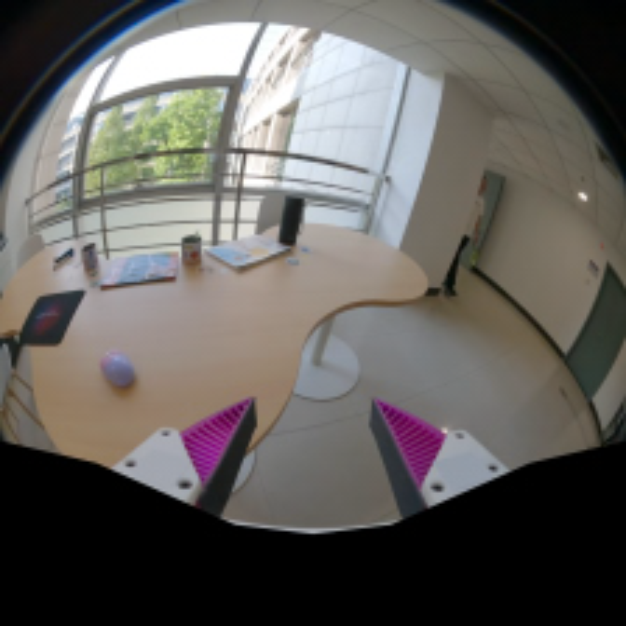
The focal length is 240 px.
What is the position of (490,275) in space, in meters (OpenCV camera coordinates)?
(3.543, -0.739, 3.904)

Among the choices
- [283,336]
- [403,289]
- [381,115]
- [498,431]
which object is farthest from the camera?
[381,115]

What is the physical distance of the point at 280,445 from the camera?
40.83 inches

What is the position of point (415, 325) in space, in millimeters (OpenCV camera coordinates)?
(926, 122, 2099)

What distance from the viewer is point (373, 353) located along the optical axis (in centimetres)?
169.1

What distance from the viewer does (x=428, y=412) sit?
1.32 metres

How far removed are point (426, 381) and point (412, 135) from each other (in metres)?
2.15

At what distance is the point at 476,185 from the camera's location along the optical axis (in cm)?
195.0

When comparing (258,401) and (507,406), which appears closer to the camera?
(258,401)

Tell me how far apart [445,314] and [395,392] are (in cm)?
144.0

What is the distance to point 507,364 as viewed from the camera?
6.095ft

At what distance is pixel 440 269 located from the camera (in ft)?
8.22

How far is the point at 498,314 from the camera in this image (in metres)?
2.83

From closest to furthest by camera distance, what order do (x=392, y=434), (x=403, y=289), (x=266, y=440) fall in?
(x=392, y=434)
(x=403, y=289)
(x=266, y=440)

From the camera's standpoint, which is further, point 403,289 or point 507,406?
point 507,406

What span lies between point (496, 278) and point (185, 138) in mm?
5286

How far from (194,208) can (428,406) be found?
2352 millimetres

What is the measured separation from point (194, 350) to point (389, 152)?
2499mm

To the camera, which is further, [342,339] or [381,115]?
[381,115]

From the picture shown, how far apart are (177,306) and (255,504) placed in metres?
0.87

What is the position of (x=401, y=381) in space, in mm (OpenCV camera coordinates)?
(582, 460, 1511)

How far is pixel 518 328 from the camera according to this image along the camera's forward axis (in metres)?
2.64

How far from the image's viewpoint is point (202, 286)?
0.65m
